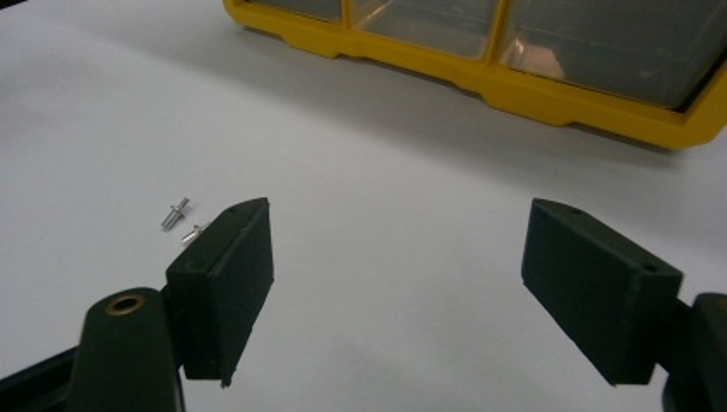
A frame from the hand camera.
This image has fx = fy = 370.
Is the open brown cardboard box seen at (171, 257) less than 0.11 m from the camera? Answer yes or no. This image doesn't seem to have an open brown cardboard box in it.
Kindly provide the distance between the pins seen at (175, 212) and point (678, 380). Answer in a sentence. The distance separating the pins seen at (175, 212) and point (678, 380) is roughly 0.220 m.
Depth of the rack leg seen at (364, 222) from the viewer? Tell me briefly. The camera can't see the rack leg from here.
